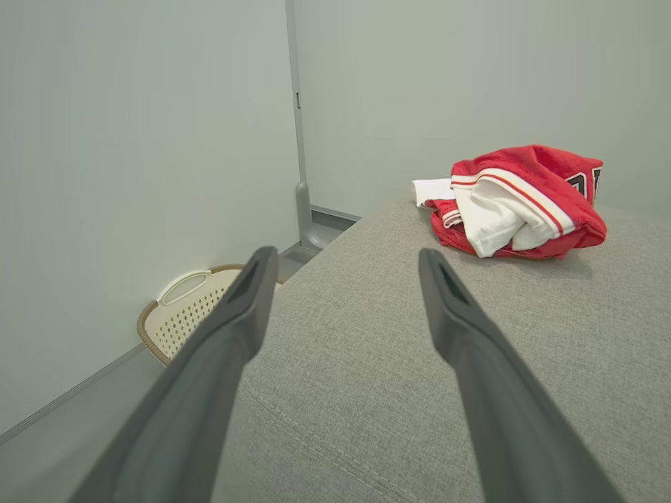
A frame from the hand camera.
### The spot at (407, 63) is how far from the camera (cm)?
79.5 centimeters

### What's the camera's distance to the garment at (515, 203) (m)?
0.328 meters

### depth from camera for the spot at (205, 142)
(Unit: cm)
61.3 centimeters

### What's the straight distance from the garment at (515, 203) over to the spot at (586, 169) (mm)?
76 millimeters

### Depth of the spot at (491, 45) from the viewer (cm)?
69.7 centimeters

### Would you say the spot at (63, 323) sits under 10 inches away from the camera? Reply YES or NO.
NO

